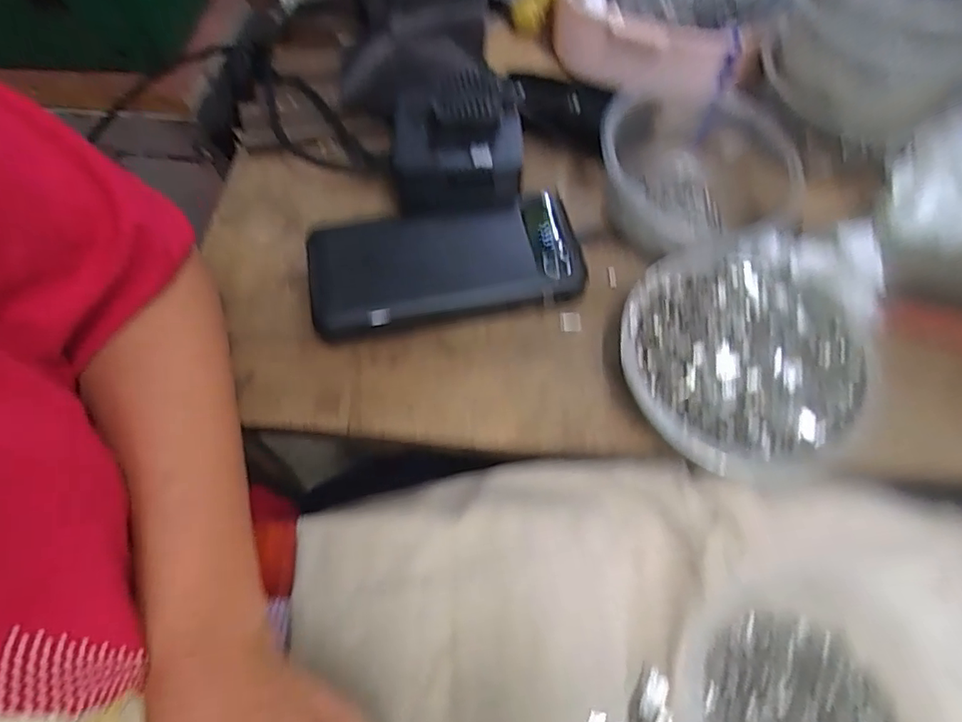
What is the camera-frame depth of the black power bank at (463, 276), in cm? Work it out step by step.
Edges: (308, 290), (579, 245)
True size across the line of sight: about 16.2 cm
Size in the image = sqrt((579 - 308)^2 + (290 - 245)^2) = 275 px
Focal length: about 560 px
Depth = focal length * true size / size in the image = 560 * 16.2 / 275 = 33.0 cm
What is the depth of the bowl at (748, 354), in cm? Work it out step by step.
Edges: (619, 354), (878, 354)
True size across the line of sight: about 13.6 cm
Size in the image = 878 - 619 = 259 px
Depth = focal length * true size / size in the image = 560 * 13.6 / 259 = 29.4 cm
